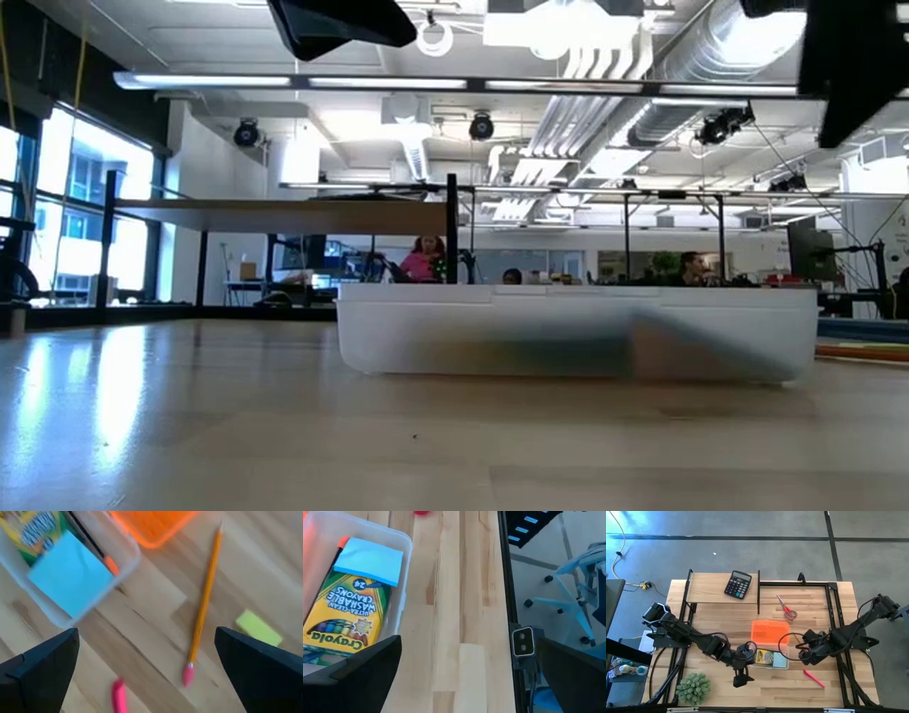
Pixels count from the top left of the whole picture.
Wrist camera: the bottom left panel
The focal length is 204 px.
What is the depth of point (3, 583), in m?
0.267
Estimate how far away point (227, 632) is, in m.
0.097
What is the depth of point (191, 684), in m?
0.246
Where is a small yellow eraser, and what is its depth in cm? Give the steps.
Position in the image: (258, 628)
Edges: (239, 616), (279, 644)
Size in pixels = sqrt((279 - 239)**2 + (644 - 616)**2) = 49 px
Real size ~ 5.6 cm
Depth = focal length * real size / size in pixels = 204 * 5.6 / 49 = 23.3 cm
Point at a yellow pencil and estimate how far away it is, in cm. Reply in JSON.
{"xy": [204, 600], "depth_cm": 24.2}
